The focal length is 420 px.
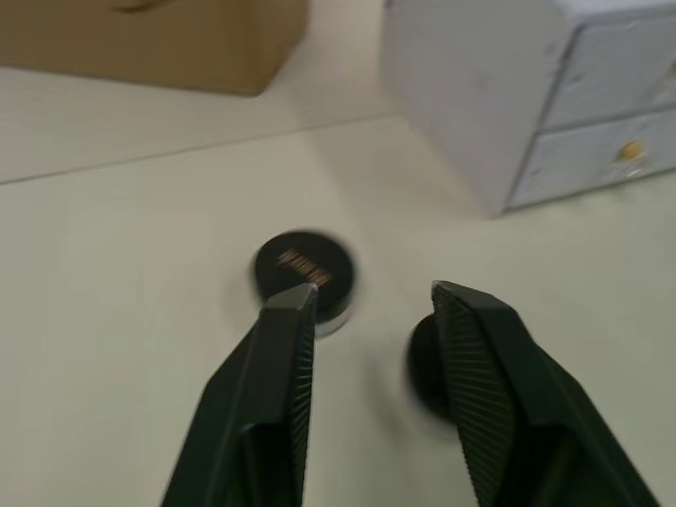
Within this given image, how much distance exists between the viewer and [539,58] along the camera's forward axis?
0.603 feet

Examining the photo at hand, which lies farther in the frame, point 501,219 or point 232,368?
point 501,219

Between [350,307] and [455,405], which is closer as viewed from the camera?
[455,405]

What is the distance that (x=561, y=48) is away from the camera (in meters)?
0.173

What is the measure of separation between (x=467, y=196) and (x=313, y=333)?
0.213 meters

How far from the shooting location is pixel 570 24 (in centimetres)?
16.8

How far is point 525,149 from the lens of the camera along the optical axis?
0.210 m

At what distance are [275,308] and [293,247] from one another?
130 millimetres

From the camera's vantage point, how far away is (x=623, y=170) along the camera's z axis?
24.9 centimetres

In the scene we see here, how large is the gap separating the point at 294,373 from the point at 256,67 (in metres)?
0.323

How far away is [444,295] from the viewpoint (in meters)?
0.091

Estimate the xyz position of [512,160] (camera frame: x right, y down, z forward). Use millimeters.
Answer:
(95, -49, 220)

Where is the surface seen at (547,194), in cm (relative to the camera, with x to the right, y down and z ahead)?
(12.4, -3.4, 24.0)

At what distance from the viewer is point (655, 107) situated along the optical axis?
0.714 ft

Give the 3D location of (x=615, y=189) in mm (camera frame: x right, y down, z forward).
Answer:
(183, -41, 266)

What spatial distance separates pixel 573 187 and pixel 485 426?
221 mm

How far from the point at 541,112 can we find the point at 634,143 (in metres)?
0.084

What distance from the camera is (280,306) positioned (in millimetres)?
76

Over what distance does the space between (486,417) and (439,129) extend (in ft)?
0.795

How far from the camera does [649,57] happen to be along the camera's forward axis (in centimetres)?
19.2

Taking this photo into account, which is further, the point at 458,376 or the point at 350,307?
the point at 350,307

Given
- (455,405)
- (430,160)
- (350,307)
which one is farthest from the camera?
(430,160)

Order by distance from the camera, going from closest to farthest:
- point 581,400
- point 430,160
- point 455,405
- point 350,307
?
point 581,400, point 455,405, point 350,307, point 430,160
